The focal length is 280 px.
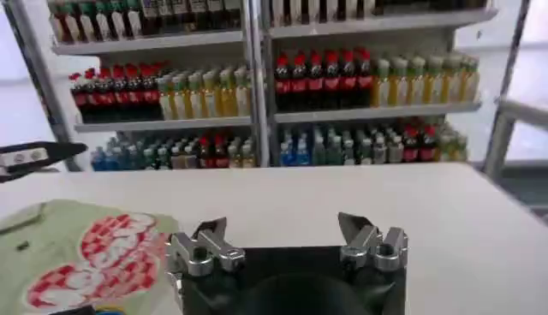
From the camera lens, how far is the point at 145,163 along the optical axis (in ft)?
4.73

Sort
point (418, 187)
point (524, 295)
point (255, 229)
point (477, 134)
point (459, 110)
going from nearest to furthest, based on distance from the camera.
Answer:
point (524, 295), point (255, 229), point (418, 187), point (459, 110), point (477, 134)

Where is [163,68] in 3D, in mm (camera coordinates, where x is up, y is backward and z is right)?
(472, -1415, -573)

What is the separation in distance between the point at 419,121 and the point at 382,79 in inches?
13.76

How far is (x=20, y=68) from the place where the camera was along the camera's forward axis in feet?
6.36

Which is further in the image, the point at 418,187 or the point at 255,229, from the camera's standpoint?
the point at 418,187

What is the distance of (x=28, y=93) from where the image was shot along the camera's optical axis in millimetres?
1993

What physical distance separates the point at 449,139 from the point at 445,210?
0.99 metres

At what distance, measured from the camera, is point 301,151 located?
4.400 ft

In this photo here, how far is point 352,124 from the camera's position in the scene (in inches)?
58.89

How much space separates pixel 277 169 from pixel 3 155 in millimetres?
445

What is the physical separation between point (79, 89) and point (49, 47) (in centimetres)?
90.1

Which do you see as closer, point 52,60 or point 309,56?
point 309,56

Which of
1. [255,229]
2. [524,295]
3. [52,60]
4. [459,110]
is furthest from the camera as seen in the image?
[52,60]

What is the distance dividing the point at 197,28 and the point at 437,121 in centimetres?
124.6

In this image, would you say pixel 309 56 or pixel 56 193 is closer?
pixel 56 193

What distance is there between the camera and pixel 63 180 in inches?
24.83

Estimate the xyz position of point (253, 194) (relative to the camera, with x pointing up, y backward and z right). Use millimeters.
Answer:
(-57, -516, -44)

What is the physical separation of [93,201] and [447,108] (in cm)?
130.6

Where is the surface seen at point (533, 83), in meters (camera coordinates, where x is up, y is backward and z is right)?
(0.481, -1.698, 1.550)

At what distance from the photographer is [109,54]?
1546mm

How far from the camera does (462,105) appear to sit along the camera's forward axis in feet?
3.94

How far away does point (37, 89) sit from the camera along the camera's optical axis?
123.0cm
